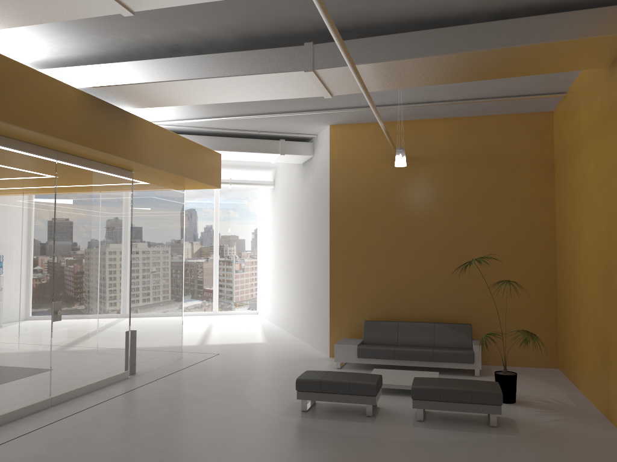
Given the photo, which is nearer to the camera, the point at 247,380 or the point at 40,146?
the point at 40,146

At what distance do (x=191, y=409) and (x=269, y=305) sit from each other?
950cm

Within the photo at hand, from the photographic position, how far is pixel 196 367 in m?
9.26

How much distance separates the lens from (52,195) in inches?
270

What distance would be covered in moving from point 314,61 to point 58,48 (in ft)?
10.7

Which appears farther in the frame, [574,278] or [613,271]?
[574,278]

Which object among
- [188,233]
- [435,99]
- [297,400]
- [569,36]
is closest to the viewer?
[569,36]

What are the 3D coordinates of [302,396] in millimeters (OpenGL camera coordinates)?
(-78, -2045, -6584)

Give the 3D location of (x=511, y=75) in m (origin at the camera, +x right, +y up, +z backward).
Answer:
(2.41, 1.84, -6.32)

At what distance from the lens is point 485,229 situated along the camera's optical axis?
9.61 metres

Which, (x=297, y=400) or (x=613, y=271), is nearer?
(x=613, y=271)

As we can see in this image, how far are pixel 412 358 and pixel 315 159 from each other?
4748 millimetres

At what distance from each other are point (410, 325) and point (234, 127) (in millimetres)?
5132

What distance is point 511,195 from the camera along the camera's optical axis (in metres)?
9.53

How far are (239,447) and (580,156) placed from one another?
5.95m

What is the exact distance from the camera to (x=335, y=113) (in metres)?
9.64

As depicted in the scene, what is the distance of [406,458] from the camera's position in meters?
5.06

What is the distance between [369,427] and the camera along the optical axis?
19.7 feet

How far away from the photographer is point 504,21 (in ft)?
18.0

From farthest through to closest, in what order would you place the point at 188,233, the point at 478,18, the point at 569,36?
the point at 188,233, the point at 478,18, the point at 569,36

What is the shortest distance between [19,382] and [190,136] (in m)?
5.98

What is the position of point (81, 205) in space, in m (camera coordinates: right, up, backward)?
(-3.15, 0.35, -7.39)

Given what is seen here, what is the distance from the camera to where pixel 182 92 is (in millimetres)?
6916
